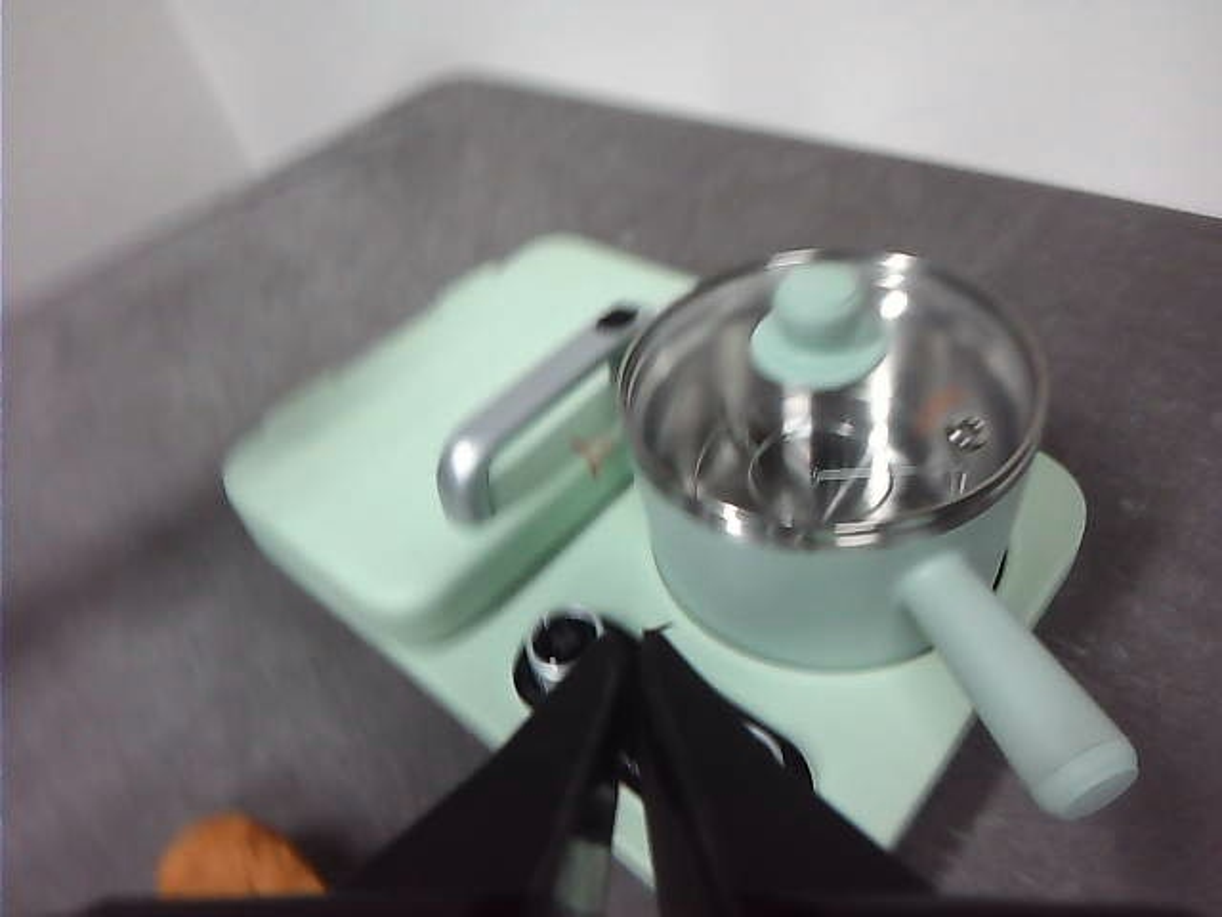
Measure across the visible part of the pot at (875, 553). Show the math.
True size ≈ 17.1 cm
Edges: (768, 657), (955, 277)
Apparent size = √((955 - 768)² + (657 - 277)²) = 424 px
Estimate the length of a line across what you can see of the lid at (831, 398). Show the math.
True size ≈ 15.6 cm
Edges: (621, 398), (1045, 398)
Apparent size = 1045 - 621 = 424 px
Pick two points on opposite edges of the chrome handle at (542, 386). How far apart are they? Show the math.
True size ≈ 11.3 cm
Edges: (445, 508), (595, 321)
Apparent size = √((595 - 445)² + (508 - 321)²) = 240 px
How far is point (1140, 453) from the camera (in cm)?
46.6
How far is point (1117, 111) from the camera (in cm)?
60.3
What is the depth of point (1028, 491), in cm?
38.9
